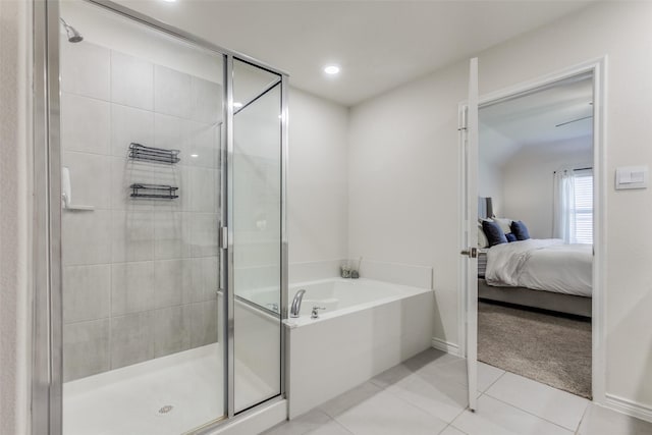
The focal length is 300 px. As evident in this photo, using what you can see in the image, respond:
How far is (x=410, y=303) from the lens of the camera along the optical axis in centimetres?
239

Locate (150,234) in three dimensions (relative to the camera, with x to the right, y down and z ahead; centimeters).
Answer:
(-128, 13, 215)

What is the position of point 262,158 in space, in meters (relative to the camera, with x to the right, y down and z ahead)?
(-0.43, -0.39, 1.97)

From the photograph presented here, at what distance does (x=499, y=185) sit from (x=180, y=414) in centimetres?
655

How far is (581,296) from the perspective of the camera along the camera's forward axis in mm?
3230

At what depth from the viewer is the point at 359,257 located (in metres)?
3.26

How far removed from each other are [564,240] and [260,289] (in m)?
5.89

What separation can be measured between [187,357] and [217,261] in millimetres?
775

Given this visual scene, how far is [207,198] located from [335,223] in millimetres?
1451

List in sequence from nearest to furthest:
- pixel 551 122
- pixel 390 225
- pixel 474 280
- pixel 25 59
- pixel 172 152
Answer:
pixel 25 59, pixel 474 280, pixel 172 152, pixel 390 225, pixel 551 122

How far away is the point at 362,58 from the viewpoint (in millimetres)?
2400

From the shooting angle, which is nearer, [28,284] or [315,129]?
[28,284]

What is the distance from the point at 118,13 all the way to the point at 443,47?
81.9 inches

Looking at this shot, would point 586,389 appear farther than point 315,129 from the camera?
No

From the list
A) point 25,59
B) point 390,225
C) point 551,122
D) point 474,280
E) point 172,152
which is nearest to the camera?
point 25,59

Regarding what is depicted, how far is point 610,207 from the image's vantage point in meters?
1.73

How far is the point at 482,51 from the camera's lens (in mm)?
2297

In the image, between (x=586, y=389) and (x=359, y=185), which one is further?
(x=359, y=185)

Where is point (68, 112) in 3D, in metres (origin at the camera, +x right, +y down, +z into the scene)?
(-1.57, -0.64, 1.80)

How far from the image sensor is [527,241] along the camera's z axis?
439cm

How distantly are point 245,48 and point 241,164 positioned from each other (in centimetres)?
112

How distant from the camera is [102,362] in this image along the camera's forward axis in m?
1.93

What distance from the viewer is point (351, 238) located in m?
3.36
